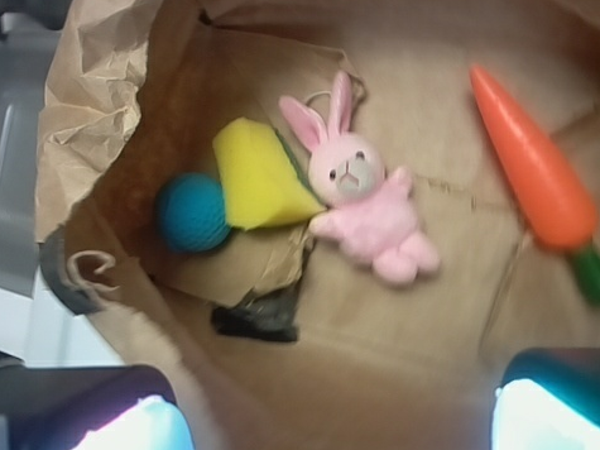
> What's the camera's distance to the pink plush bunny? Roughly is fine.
19 centimeters.
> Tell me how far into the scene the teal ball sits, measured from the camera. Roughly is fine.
21 centimeters.
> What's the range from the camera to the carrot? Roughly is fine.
19 centimeters.
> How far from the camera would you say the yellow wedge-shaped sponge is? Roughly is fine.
20 centimeters.
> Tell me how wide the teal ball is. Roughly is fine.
3 centimeters.
